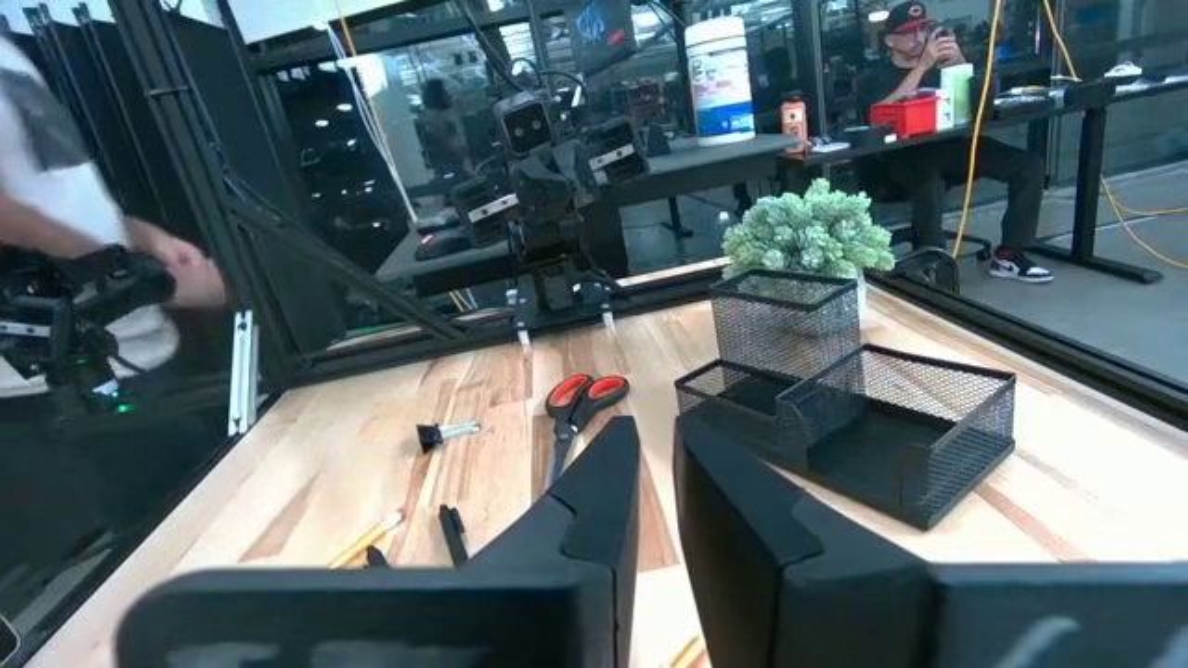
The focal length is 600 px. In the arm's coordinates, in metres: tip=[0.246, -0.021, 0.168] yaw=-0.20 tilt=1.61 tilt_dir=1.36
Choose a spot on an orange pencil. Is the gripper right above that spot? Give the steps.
Orange pencil: at (394, 518)
Where the gripper would land: below the image
Offset right in the image ≈ -0.201 m
Offset up in the image ≈ 0.271 m
Image right, in the arm's axes = (cos(yaw), sin(yaw)) = (cos(-0.20), sin(-0.20)) = (0.980, -0.199)
Image up, in the arm's axes = (-sin(yaw), cos(yaw)) = (0.199, 0.980)
Move = offset right * image right + offset up * image up = -0.201 * (0.980, -0.199) + 0.271 * (0.199, 0.980) = (-0.143, 0.306) m
New position = tip + move = (0.246, -0.021) + (-0.143, 0.306) = (0.103, 0.285) m
Length of the move = sqrt((-0.143)^2 + 0.306^2) = 0.338 m
Lined up (within 0.02 m)? 0.338 >= 0.02, so no
